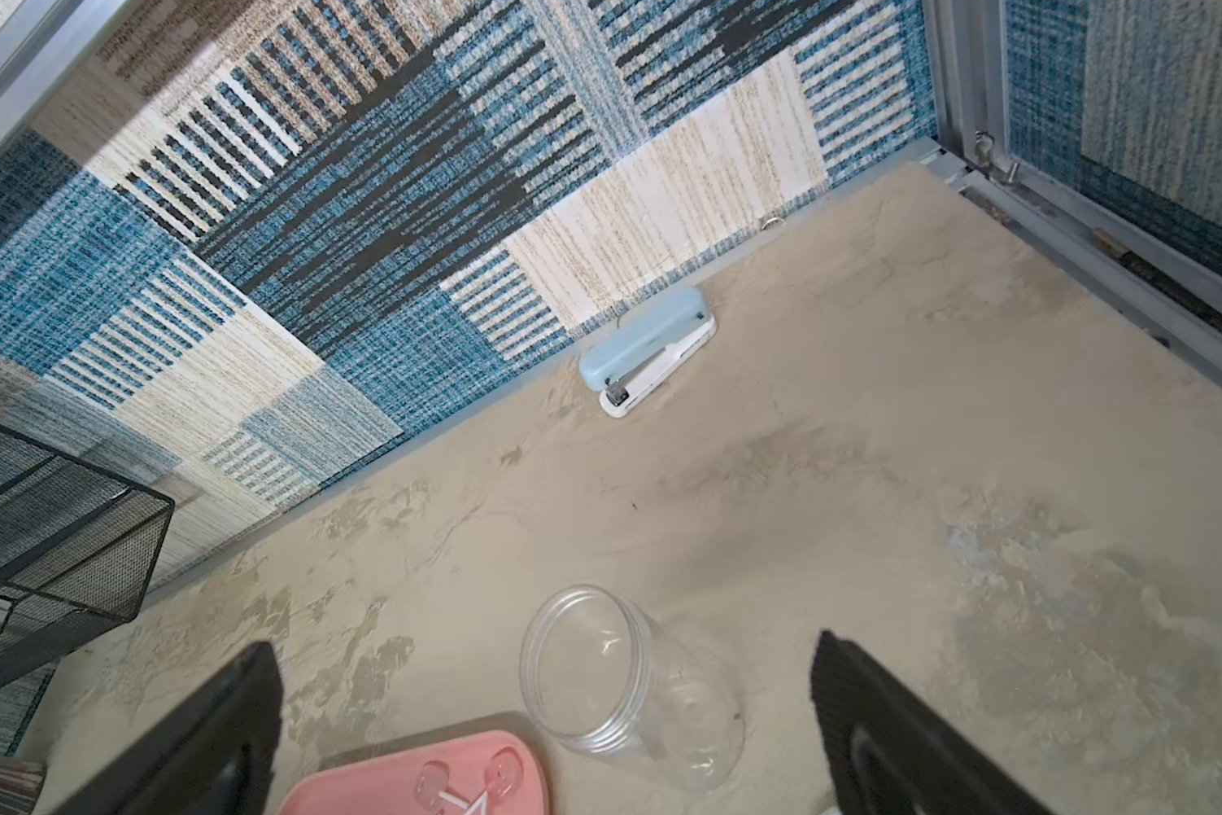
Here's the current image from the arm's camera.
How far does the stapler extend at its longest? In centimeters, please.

10.1

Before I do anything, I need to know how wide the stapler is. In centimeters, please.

5.4

